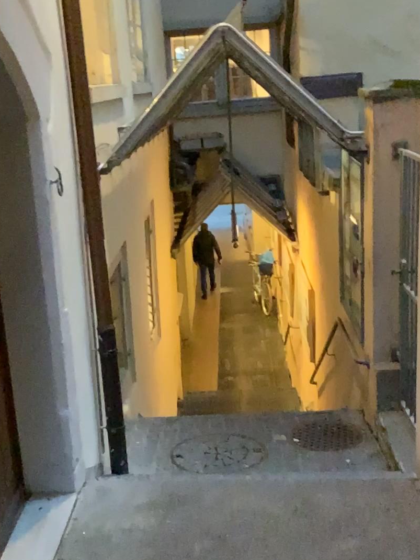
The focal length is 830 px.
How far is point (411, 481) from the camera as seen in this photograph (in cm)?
405

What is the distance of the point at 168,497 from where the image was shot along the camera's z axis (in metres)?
3.99

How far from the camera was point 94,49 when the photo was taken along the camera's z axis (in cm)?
478

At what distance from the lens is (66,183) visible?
4202 mm

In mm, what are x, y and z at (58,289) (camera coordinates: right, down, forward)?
(-721, 45, 3936)

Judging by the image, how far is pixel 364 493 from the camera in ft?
12.9

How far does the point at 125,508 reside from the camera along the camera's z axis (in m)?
3.86

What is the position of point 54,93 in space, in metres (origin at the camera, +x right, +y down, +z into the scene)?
(-0.76, -0.92, 4.10)

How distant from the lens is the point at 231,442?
4.69m

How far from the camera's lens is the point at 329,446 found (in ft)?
15.0

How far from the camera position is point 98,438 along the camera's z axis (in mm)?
4219
